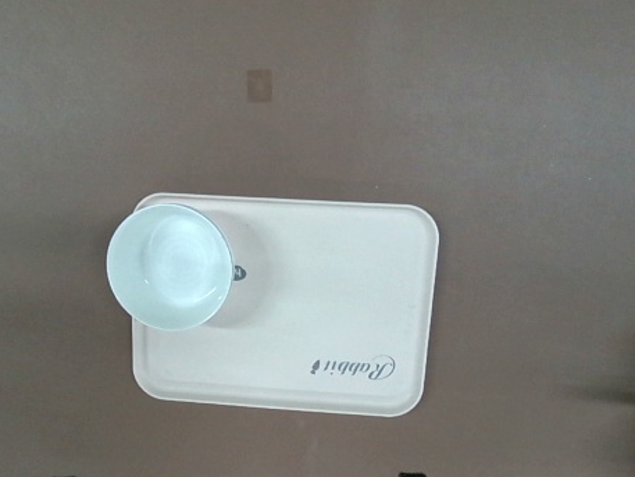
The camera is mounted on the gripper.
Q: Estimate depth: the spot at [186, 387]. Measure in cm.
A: Somewhere near 56.7 cm.
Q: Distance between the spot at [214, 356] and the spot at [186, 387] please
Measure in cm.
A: Estimated: 4.8 cm.
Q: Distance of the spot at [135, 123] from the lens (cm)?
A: Roughly 53.5 cm from the viewpoint.
